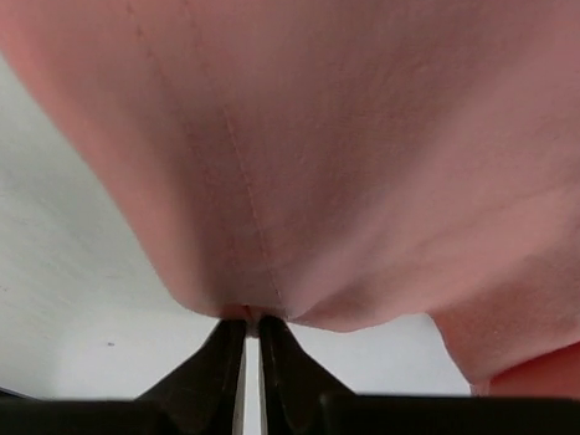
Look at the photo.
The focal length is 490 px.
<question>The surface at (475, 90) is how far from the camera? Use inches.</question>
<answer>The surface at (475, 90) sits about 3 in away.</answer>
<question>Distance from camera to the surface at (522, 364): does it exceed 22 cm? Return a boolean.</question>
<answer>false</answer>
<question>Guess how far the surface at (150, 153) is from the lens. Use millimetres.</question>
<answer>Maybe 77 mm.</answer>
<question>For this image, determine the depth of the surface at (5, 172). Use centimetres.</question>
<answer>8 cm from the camera.</answer>
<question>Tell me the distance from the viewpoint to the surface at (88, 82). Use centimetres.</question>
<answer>Estimated at 6 cm.</answer>
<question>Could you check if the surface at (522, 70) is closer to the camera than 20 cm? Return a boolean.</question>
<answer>true</answer>
